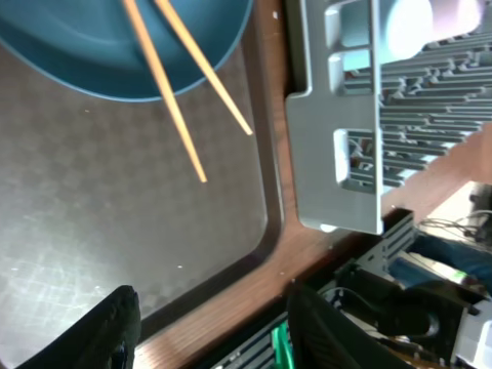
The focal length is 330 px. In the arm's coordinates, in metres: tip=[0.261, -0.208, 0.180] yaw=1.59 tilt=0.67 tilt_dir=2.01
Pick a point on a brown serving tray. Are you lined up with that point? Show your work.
Brown serving tray: pixel (49, 206)
Where the gripper would land, going straight down: (60, 188)
Offset right in the picture ≈ -0.007 m
Offset up in the picture ≈ -0.013 m
Picture right, in the arm's axes = (cos(yaw), sin(yaw)) = (cos(1.59), sin(1.59)) = (-0.019, 1.000)
Picture up, in the arm's axes = (-sin(yaw), cos(yaw)) = (-1.000, -0.019)
Move = offset right · picture right + offset up · picture up = -0.007 · (-0.019, 1.000) + (-0.013) · (-1.000, -0.019) = (0.013, -0.007) m
Goal = tip + move = (0.261, -0.208) + (0.013, -0.007) = (0.274, -0.215) m
Distance to move = √(0.013² + (-0.007)²) = 0.015 m
Lined up (within 0.02 m)? 0.015 < 0.02, so yes
